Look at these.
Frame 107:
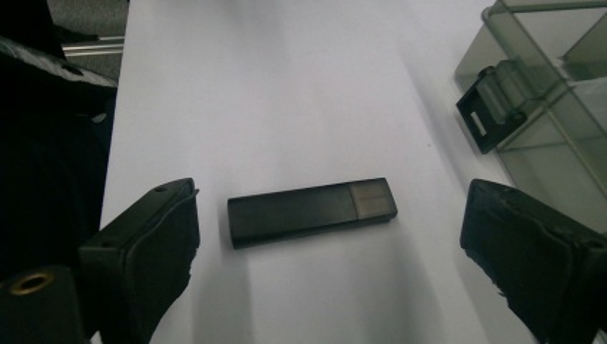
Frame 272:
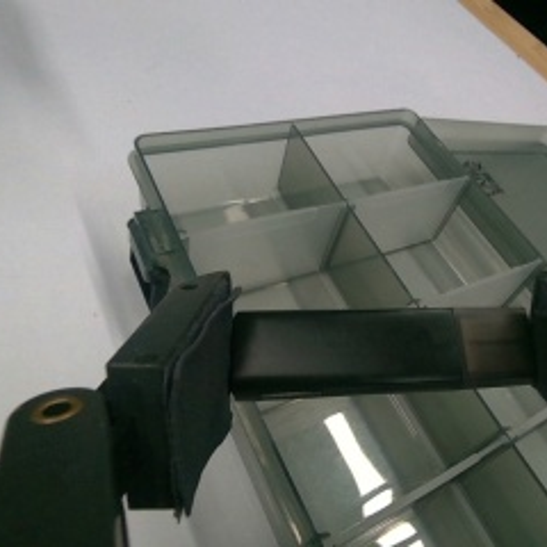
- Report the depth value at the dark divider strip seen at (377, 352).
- The dark divider strip seen at (377, 352) has a depth from the camera of 3.3 inches.
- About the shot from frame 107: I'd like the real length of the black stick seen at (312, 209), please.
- The object referred to as the black stick seen at (312, 209) is roughly 2.4 inches long.
